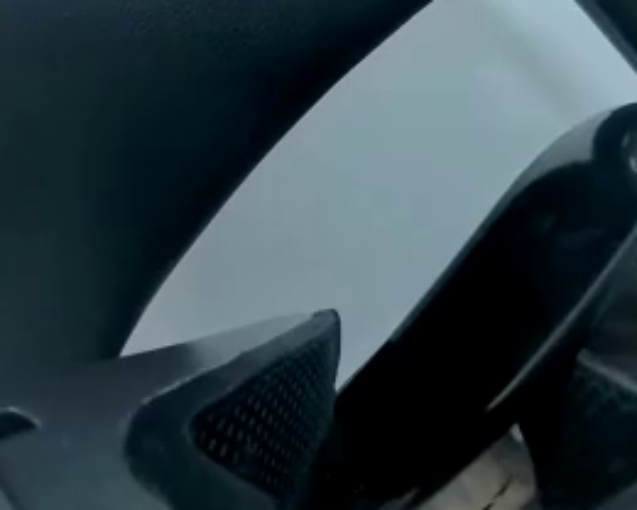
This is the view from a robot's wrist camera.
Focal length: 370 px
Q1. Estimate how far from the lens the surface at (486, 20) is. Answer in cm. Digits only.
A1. 20.9

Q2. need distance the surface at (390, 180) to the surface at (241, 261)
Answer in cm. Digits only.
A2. 13.3

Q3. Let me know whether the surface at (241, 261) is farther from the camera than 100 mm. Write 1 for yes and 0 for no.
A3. 1

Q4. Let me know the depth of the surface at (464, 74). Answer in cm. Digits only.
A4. 23.2

